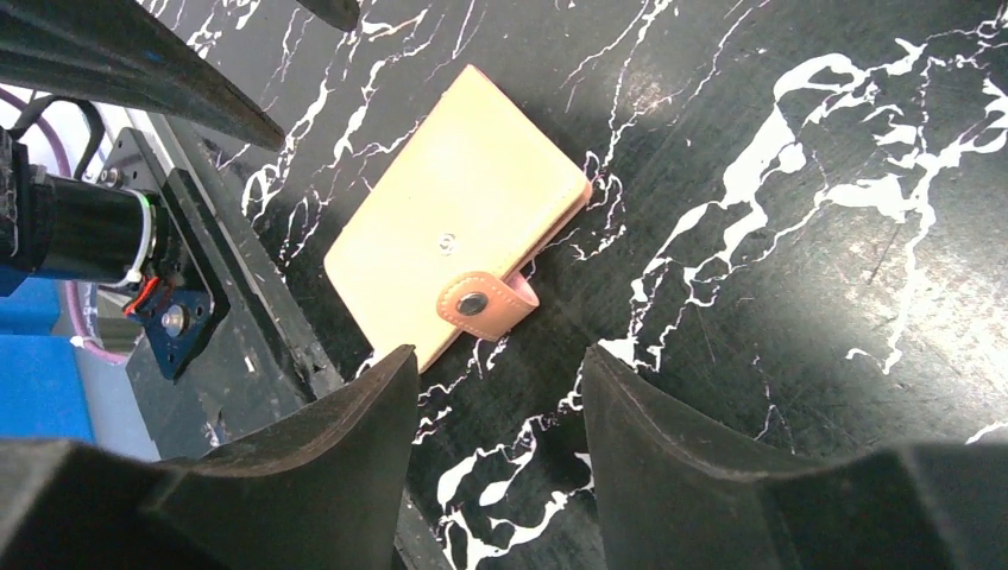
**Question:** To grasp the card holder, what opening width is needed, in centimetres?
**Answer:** about 10.4cm

